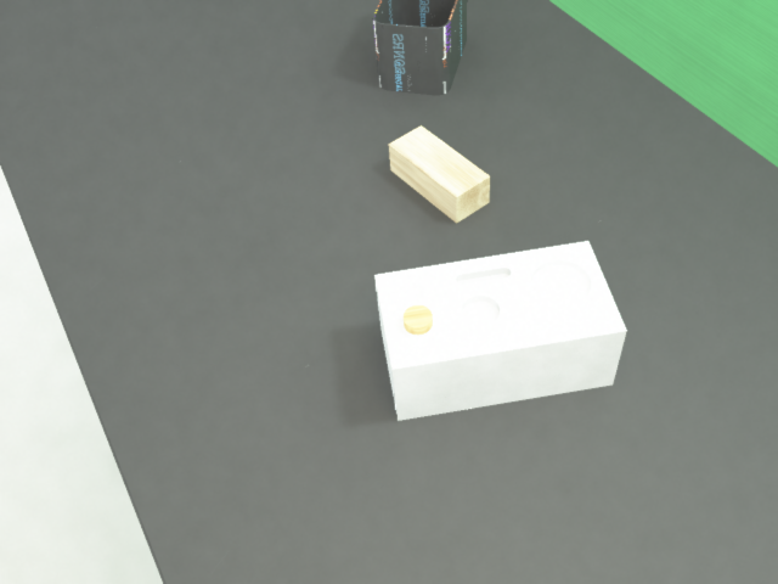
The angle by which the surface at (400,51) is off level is 90 degrees.
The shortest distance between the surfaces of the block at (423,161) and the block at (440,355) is 97 mm.
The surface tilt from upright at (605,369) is 0 degrees.
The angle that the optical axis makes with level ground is 50 degrees.
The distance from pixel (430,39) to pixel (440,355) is 356 mm.
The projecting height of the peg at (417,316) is 8 mm.
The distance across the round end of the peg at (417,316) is 20 mm.
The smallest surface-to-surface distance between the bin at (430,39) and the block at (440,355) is 272 mm.
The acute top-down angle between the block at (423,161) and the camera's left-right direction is 52 degrees.
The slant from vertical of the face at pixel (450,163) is 90 degrees.
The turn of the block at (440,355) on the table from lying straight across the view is 9 degrees.
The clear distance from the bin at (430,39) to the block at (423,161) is 85 mm.
